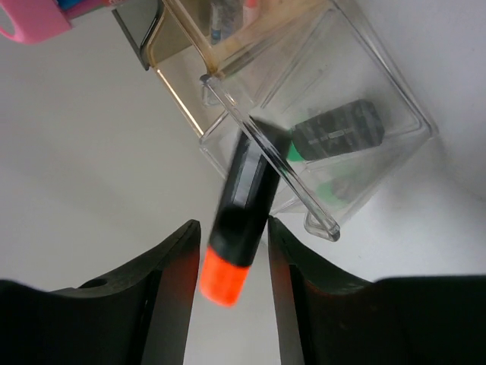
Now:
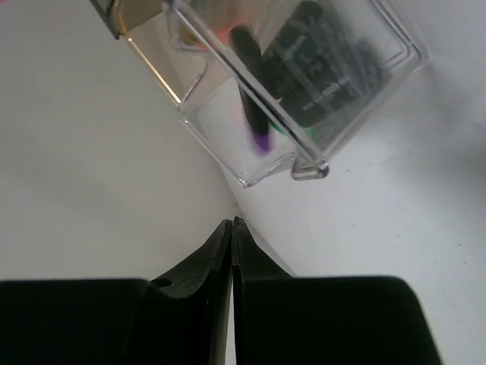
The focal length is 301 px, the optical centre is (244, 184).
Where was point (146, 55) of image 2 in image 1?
[172, 85]
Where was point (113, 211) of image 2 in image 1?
[126, 217]
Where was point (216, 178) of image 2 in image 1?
hidden
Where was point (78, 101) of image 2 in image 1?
[102, 114]
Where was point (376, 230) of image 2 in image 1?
[382, 267]
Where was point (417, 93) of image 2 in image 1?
[427, 160]
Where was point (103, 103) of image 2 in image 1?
[125, 117]
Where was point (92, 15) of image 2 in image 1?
[122, 36]
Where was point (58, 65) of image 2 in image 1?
[87, 81]
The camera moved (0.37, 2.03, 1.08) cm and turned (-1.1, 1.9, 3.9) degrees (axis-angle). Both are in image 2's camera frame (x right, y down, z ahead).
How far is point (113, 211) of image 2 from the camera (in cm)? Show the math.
In image 1: (126, 217)
Lens distortion: small
Without the rotation = (126, 217) rotated by (1.1, -1.9, -3.9) degrees = (117, 220)
Parallax in y = 220 − 211 = 9 px, too small to triangulate
Depth ≈ 62.6 cm
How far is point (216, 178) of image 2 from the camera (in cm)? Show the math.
In image 1: hidden, so can't triangulate
Depth ≈ 82.4 cm
